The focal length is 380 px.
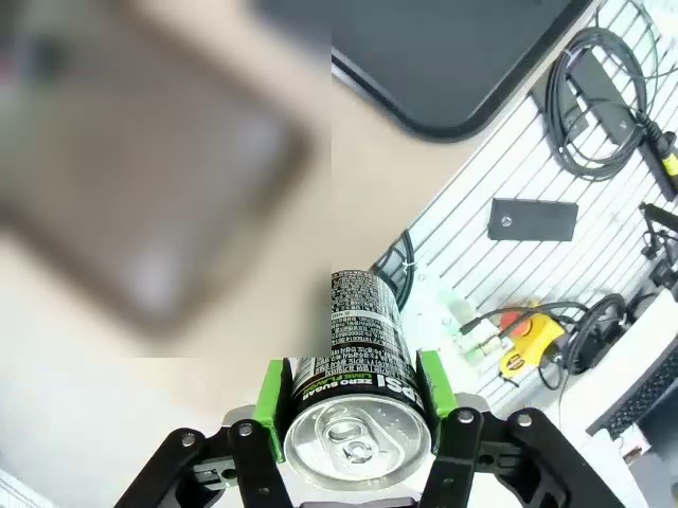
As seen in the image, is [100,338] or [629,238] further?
[629,238]

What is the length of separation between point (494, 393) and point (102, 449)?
2.321ft

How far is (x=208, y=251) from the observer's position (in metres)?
0.358

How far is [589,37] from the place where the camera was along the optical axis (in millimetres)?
402

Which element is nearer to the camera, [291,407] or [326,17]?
[291,407]

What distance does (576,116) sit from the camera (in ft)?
1.457

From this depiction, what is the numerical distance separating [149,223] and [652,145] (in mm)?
740

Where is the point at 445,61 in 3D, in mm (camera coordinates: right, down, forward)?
(88, -188, 296)

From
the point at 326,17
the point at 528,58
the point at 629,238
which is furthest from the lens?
the point at 629,238

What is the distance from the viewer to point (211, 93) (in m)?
0.293

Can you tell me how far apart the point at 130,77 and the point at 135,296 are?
0.228 metres

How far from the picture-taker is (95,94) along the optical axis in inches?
10.88

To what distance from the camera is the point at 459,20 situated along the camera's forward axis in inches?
11.00

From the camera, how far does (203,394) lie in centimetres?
44.5

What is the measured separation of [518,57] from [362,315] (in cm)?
30.8

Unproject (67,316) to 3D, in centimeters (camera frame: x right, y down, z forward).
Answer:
(-34.3, 5.3, 38.1)

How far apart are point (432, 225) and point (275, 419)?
17.91 inches

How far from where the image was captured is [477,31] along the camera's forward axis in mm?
284

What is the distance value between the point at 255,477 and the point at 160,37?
1.133ft

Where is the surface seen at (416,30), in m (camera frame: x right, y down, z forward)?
(0.061, -0.212, 0.282)

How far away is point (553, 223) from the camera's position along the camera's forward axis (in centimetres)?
52.5

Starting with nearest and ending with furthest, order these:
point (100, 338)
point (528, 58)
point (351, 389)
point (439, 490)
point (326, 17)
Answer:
point (439, 490)
point (351, 389)
point (326, 17)
point (528, 58)
point (100, 338)
